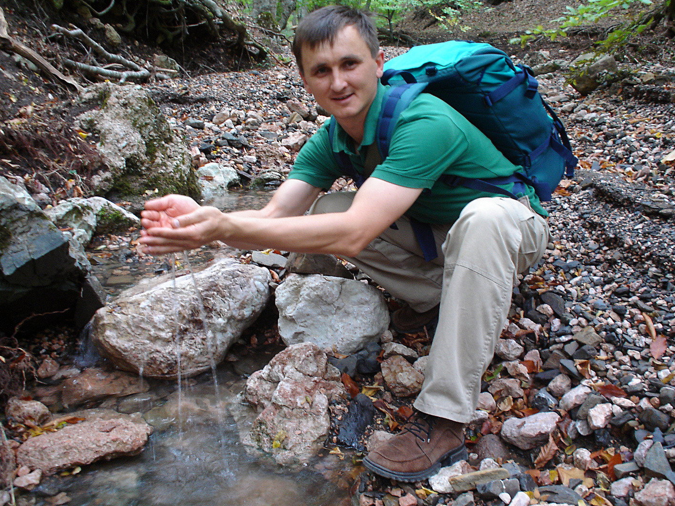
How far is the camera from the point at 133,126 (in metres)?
5.29

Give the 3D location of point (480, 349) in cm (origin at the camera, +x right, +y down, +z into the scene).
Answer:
(66, 45, 219)

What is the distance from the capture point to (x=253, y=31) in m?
13.2

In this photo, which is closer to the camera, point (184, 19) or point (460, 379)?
point (460, 379)

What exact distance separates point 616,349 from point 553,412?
670 millimetres

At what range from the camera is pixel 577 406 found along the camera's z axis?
245 centimetres

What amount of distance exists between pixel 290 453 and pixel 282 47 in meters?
13.7

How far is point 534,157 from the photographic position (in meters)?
2.72

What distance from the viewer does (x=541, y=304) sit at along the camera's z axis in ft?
10.5

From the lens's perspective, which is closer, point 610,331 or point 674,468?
point 674,468

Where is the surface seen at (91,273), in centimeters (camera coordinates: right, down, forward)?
(-179, 15, 344)

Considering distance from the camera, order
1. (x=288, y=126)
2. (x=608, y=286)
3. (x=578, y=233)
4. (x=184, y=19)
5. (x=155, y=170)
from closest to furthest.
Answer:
(x=608, y=286), (x=578, y=233), (x=155, y=170), (x=288, y=126), (x=184, y=19)

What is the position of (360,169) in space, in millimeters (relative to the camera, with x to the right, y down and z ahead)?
(133, -474, 2692)

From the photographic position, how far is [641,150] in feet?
15.6

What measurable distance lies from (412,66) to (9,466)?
9.15 ft

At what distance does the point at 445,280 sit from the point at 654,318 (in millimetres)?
1516

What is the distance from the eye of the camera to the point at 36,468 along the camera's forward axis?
88.2 inches

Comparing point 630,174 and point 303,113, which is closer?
point 630,174

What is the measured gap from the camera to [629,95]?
20.4 feet

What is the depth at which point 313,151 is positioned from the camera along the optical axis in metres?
2.87

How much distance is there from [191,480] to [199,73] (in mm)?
10469

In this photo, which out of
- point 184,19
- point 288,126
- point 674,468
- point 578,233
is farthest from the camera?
point 184,19

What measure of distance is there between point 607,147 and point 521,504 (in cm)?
451
